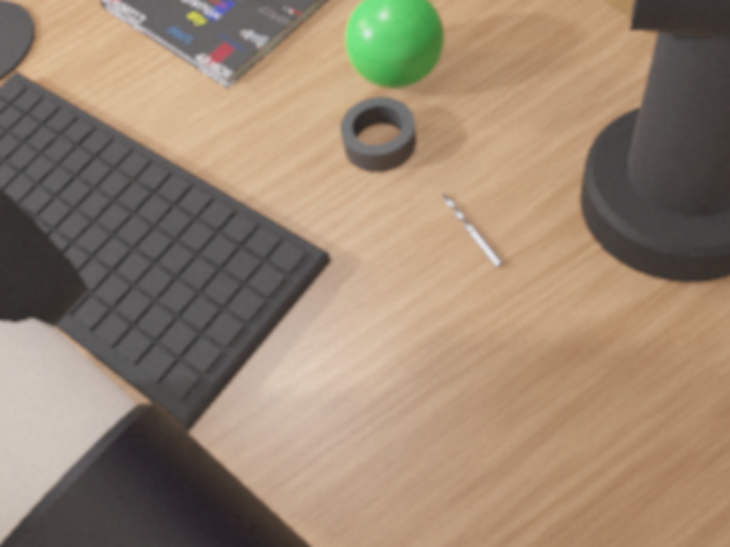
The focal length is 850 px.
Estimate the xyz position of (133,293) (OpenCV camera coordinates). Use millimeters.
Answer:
(-138, 12, 495)

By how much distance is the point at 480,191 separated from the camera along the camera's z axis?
52.4 centimetres

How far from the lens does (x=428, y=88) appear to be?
1.872ft

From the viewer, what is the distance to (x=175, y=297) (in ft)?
1.609

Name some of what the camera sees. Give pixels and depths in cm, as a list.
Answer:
- ball [395,38]: 52.2 cm

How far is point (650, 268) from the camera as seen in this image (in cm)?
47.1

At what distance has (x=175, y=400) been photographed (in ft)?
1.511

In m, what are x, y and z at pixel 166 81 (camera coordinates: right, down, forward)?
(-0.144, -0.140, 0.604)

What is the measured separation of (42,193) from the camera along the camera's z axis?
54.3 centimetres

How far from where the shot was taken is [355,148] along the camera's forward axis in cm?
52.8

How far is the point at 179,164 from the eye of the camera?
1.847 ft
